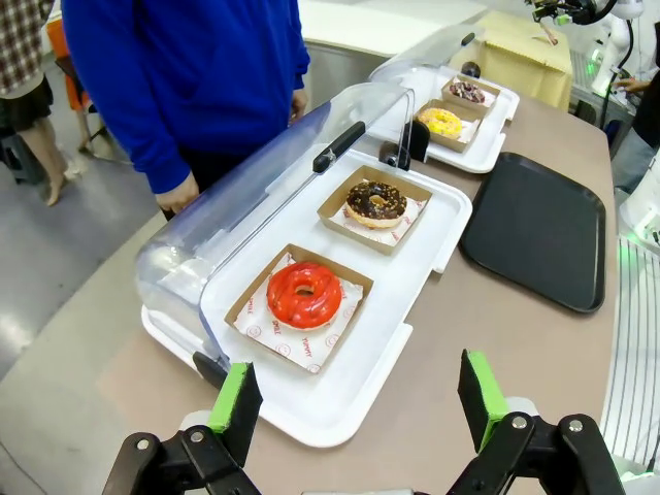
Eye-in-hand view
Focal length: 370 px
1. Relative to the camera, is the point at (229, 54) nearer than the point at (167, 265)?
No.
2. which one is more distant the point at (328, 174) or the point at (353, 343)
The point at (328, 174).
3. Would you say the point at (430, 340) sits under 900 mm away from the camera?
Yes.
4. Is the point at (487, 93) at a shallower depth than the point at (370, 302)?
No.
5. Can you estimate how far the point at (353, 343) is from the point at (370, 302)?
Approximately 64 mm.
